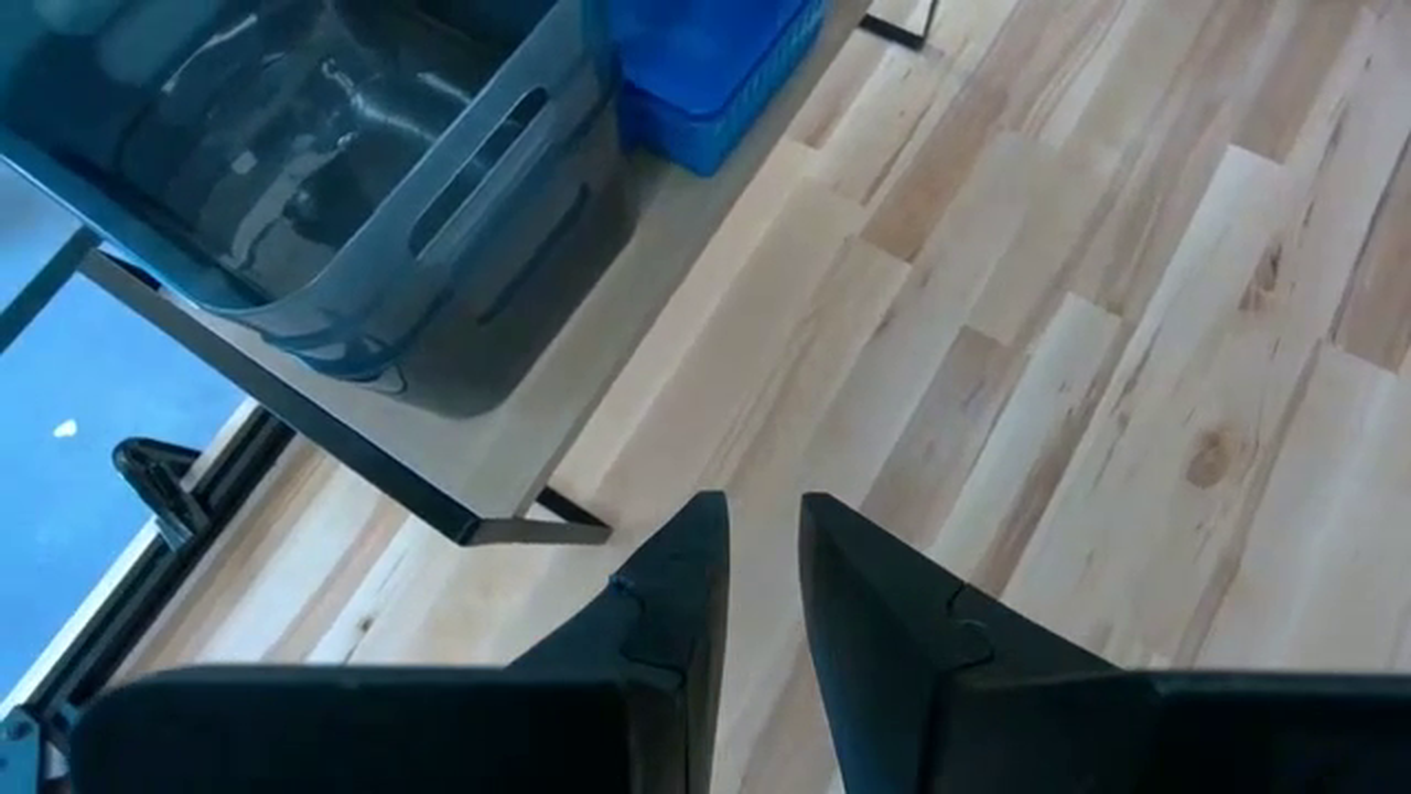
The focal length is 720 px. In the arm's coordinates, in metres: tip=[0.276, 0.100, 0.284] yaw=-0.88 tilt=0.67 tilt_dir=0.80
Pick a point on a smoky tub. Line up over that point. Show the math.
Smoky tub: at (334, 177)
Spot straight below the gripper: (779, 607)
Error right in the image ≈ -0.191 m
Error up in the image ≈ 0.176 m
Image right, in the arm's axes = (cos(yaw), sin(yaw)) = (cos(-0.88), sin(-0.88)) = (0.637, -0.771)
Image up, in the arm's axes = (-sin(yaw), cos(yaw)) = (0.771, 0.637)
Move = error right × image right + error up × image up = -0.191 × (0.637, -0.771) + 0.176 × (0.771, 0.637) = (0.014, 0.259) m
Goal = tip + move = (0.276, 0.100) + (0.014, 0.259) = (0.290, 0.359) m
Length of the move = √(0.014² + 0.259²) = 0.259 m
Lined up already (within 0.02 m)? 0.259 ≥ 0.02, so no
